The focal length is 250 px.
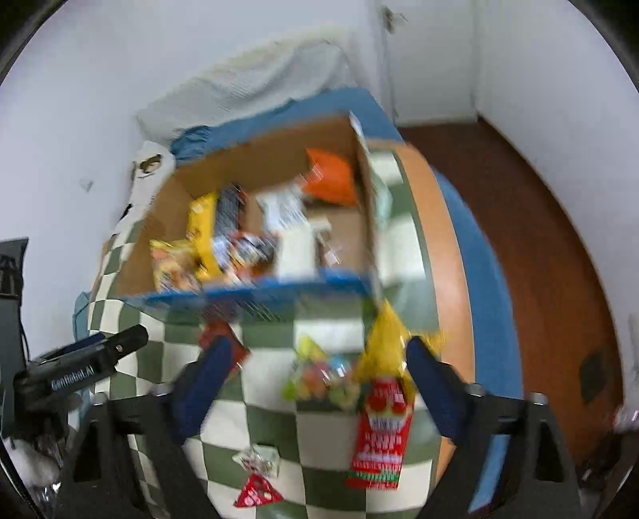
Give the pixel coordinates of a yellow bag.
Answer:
(383, 347)

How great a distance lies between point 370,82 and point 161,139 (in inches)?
60.85

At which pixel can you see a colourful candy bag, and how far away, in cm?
(320,375), 24.8 cm

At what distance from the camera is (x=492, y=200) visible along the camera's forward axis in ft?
4.189

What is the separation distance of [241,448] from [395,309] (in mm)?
253

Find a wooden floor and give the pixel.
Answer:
[559, 260]

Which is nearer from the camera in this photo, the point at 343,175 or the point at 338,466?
the point at 338,466

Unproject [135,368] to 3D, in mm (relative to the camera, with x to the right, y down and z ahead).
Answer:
(-321, 166, 310)

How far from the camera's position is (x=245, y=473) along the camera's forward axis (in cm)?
21.7

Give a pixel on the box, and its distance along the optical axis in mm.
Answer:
(260, 288), 181 mm

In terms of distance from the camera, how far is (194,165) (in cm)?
34.2

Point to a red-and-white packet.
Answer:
(380, 431)

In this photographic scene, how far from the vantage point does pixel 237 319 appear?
0.278 m

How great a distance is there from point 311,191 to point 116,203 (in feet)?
4.724

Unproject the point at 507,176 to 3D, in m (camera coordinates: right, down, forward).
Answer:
(1.362, -0.707, 1.331)

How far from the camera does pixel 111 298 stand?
0.392 meters

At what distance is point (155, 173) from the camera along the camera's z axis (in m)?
1.117

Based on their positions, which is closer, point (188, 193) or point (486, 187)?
point (188, 193)

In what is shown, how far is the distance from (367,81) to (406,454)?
6.096ft

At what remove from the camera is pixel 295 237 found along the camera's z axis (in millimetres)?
279

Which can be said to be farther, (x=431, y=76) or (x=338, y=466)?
(x=431, y=76)

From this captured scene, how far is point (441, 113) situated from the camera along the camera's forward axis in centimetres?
163.8
